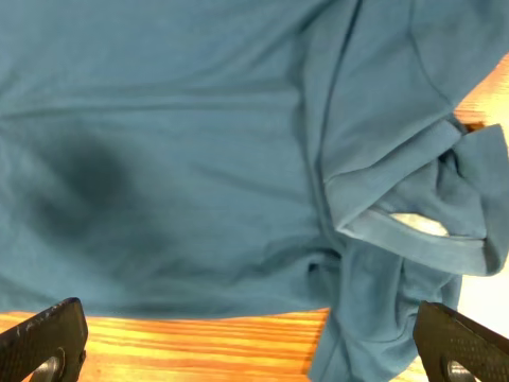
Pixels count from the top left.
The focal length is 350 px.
Query: How far left or right should I steer the arm to line up with the fabric at (x=198, y=138)?
[A] right by 6.3 centimeters [B] left by 6.3 centimeters
Result: B
Query: How far does the hand have to reach forward to get level with the fabric at (x=198, y=138)?
[A] 43.3 centimeters [B] 27.7 centimeters
Result: B
